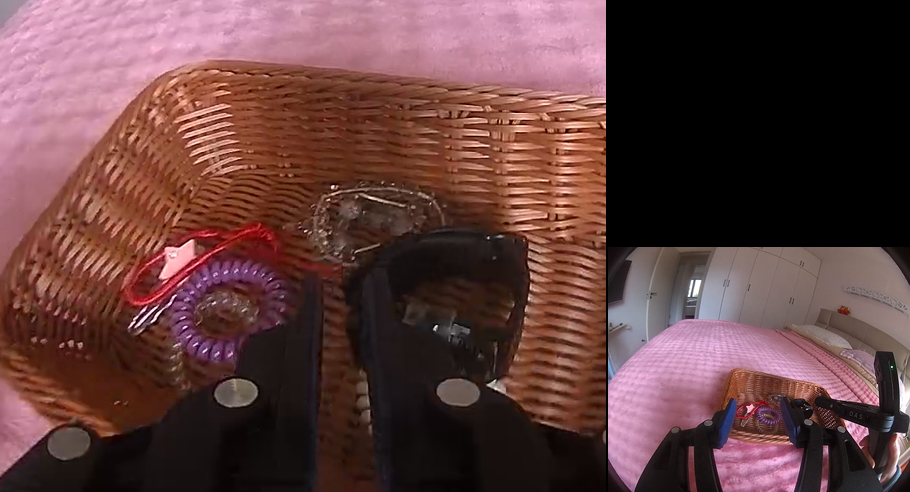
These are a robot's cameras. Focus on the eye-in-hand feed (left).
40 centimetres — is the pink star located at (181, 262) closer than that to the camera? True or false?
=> true
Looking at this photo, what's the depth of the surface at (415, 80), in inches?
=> approx. 8.7 inches
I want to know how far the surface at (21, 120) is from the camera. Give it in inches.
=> approx. 16.7 inches
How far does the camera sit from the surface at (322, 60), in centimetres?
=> approx. 34.5 centimetres
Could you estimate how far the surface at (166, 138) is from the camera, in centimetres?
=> approx. 27.8 centimetres
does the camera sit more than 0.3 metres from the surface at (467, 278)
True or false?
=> false
